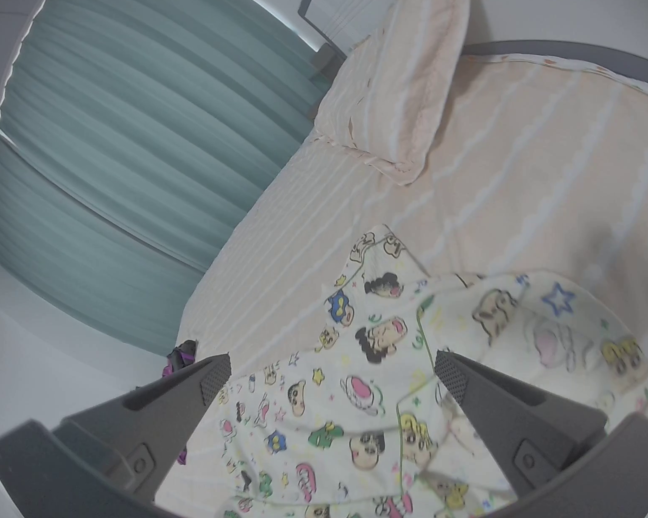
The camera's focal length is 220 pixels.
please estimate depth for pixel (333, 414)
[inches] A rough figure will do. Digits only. 9
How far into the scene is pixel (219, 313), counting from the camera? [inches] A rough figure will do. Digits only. 29
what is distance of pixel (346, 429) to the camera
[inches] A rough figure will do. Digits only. 8
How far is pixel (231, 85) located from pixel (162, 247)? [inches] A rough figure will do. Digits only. 48
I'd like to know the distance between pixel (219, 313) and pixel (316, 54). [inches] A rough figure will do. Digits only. 57
